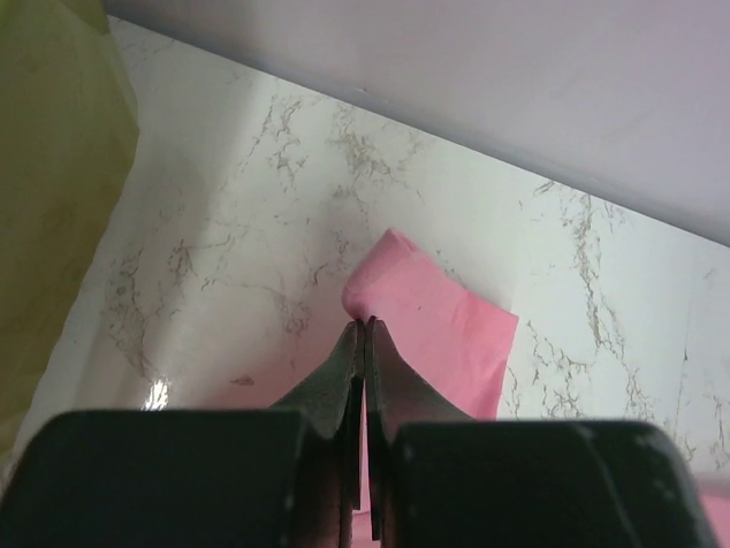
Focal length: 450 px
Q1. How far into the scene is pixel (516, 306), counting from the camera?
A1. approximately 0.286 meters

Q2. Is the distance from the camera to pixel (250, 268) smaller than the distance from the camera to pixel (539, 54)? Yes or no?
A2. no

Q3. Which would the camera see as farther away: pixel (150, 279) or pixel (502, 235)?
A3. pixel (502, 235)

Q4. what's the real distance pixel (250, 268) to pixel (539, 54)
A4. approximately 0.178 meters

